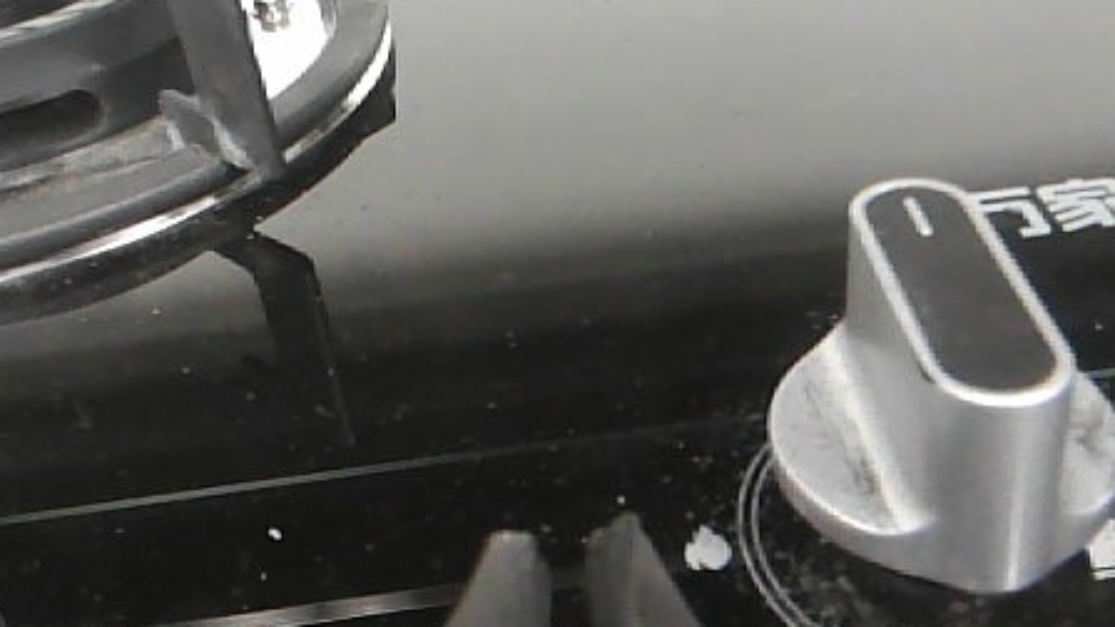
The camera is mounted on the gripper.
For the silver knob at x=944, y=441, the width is 3.9 centimetres.
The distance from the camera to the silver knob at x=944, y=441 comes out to 13.2 centimetres.
